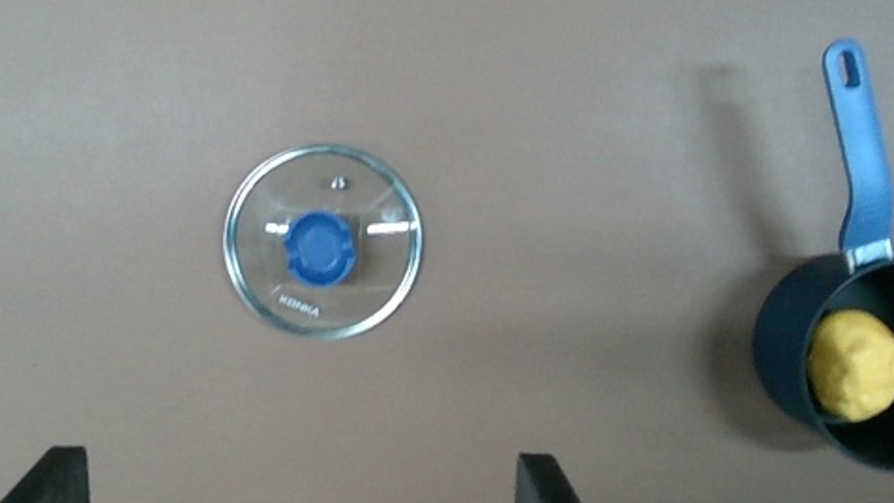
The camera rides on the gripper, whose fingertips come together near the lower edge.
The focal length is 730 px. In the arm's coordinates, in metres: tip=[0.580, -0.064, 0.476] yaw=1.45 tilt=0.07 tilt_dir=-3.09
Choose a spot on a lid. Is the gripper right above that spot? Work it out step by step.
Lid: at (323, 243)
Going straight down, the gripper lands at: (345, 278)
Error right in the image ~ -0.015 m
Error up in the image ~ 0.034 m
Image right, in the arm's axes = (cos(yaw), sin(yaw)) = (cos(1.45), sin(1.45)) = (0.121, 0.993)
Image up, in the arm's axes = (-sin(yaw), cos(yaw)) = (-0.993, 0.121)
Move = error right * image right + error up * image up = -0.015 * (0.121, 0.993) + 0.034 * (-0.993, 0.121) = (-0.036, -0.011) m
New position = tip + move = (0.580, -0.064) + (-0.036, -0.011) = (0.544, -0.075) m
Length of the move = sqrt((-0.036)**2 + (-0.011)**2) = 0.038 m
Lined up (within 0.02 m)? 0.038 >= 0.02, so no
